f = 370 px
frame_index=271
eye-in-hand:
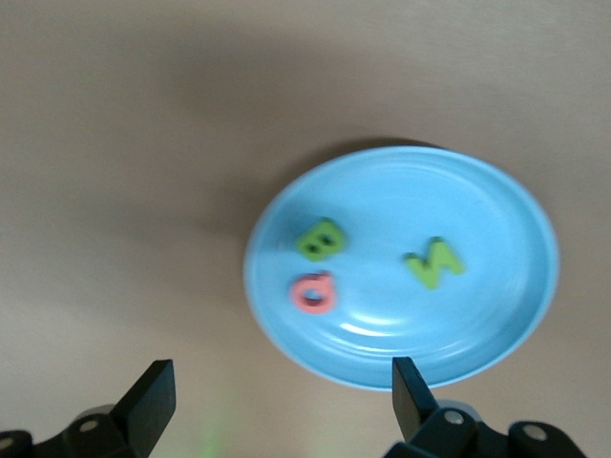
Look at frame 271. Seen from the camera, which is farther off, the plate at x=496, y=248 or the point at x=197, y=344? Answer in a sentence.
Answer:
I think the point at x=197, y=344.
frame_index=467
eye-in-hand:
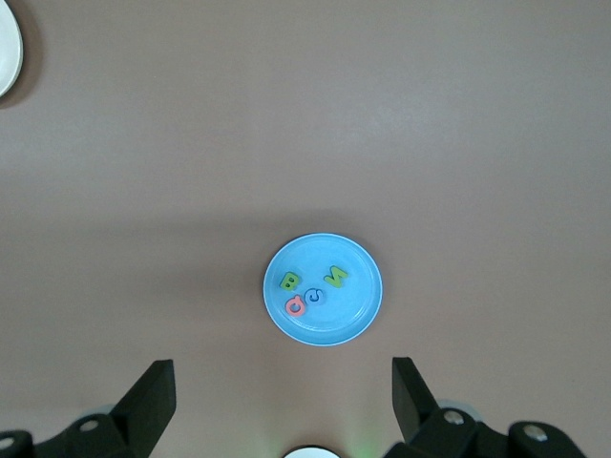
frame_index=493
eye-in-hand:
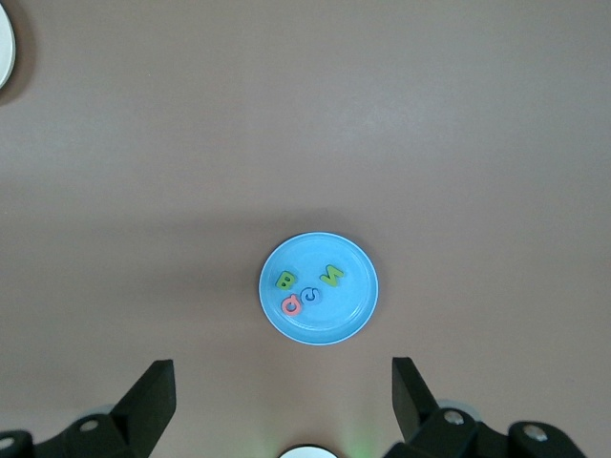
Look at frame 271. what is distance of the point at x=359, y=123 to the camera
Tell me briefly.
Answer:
22.1 cm.
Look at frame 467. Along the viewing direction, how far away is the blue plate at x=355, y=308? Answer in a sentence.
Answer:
The camera is 63.7 cm from the blue plate at x=355, y=308.
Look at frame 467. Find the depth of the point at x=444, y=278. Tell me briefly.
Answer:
Approximately 62.8 cm.
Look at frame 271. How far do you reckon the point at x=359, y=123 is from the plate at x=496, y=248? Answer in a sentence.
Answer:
That's roughly 12.3 cm.
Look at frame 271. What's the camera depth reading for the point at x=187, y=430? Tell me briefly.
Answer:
Close to 39.0 cm.
